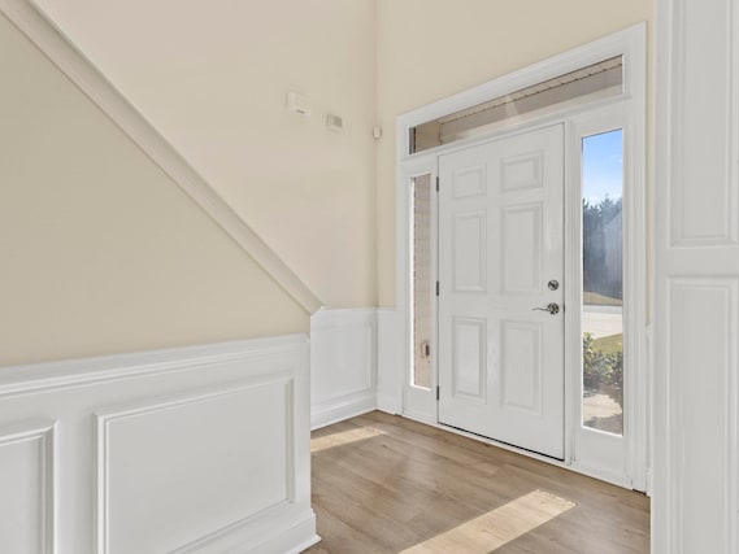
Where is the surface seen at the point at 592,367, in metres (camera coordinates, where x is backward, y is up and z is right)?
(-2.47, -0.51, 1.25)

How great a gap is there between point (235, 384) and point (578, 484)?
1904 millimetres

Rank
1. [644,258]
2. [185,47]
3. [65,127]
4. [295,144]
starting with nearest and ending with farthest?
1. [65,127]
2. [644,258]
3. [185,47]
4. [295,144]

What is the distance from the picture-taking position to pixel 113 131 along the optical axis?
1212 millimetres

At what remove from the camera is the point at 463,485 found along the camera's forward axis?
2.30 meters

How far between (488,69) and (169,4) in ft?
6.55

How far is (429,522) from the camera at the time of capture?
1.97m

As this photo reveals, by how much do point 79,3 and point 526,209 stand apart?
107 inches

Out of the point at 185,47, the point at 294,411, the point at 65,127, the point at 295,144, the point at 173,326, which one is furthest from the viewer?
the point at 295,144

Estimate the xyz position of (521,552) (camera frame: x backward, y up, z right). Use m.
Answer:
(-1.75, -1.10, 0.61)

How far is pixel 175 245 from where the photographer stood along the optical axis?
1361mm

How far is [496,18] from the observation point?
2851 mm

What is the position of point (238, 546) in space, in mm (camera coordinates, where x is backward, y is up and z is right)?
(-1505, -919, -446)

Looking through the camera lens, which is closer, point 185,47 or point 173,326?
point 173,326

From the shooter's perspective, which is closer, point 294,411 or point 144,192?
point 144,192

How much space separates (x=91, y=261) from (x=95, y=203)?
156 mm

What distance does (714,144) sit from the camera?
1201mm

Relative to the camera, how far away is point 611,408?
2.38 m

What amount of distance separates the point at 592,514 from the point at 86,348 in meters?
2.17

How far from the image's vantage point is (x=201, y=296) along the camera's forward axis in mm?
1430

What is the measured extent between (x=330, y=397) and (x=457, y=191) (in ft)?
5.80

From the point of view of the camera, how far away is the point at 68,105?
3.70 feet

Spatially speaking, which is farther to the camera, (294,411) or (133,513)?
(294,411)
